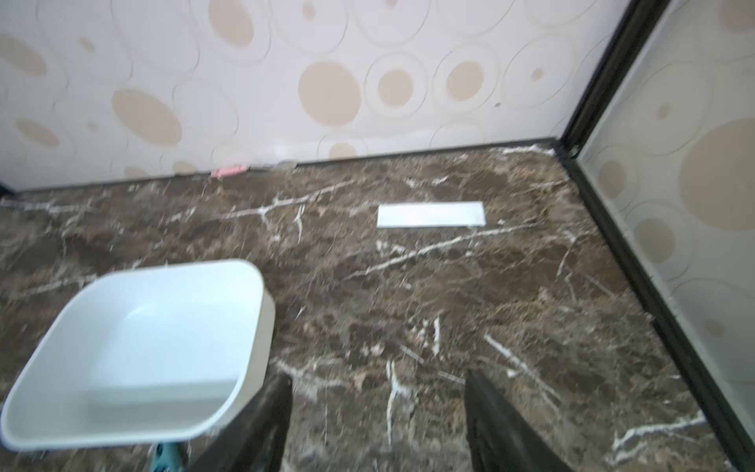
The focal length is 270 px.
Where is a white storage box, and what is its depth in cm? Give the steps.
Pixel: (148, 364)
Endpoints: (130, 270), (142, 442)
Apparent span = √((142 − 130)² + (442 − 270)²) = 172 px
True span ≈ 18.5 cm
Distance from the camera = focal length × true span / apparent span = 270 × 18.5 / 172 = 29.0 cm
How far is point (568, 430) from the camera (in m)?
0.246
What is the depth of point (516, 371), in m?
0.277
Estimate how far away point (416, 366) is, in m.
0.290
